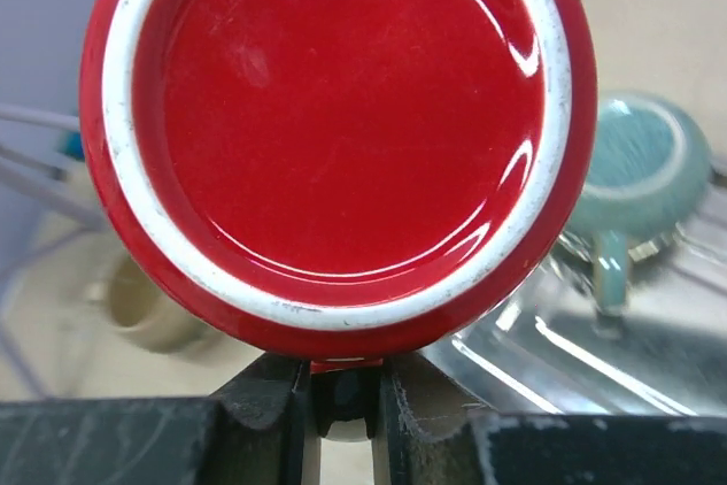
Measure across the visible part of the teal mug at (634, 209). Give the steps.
Real size: about 13.6 cm
Endpoints: (604, 312), (667, 101)
Apparent size = sqrt((667 - 604)^2 + (312 - 101)^2) = 220 px
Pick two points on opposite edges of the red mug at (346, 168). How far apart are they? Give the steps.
Real size: about 8.9 cm
Endpoints: (90, 168), (587, 168)
Apparent size = 587 - 90 = 497 px
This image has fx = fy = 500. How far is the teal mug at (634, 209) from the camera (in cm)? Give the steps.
Distance = focal length * real size / apparent size = 500 * 13.6 / 220 = 30.9 cm
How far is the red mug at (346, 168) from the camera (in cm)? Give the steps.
Distance = focal length * real size / apparent size = 500 * 8.9 / 497 = 9.0 cm
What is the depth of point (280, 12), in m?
0.094
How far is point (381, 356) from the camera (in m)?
0.090
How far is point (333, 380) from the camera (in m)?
0.101
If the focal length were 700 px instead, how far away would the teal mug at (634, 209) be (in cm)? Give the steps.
Distance = focal length * real size / apparent size = 700 * 13.6 / 220 = 43.3 cm
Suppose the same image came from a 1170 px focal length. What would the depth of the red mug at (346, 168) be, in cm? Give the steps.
Distance = focal length * real size / apparent size = 1170 * 8.9 / 497 = 21.0 cm
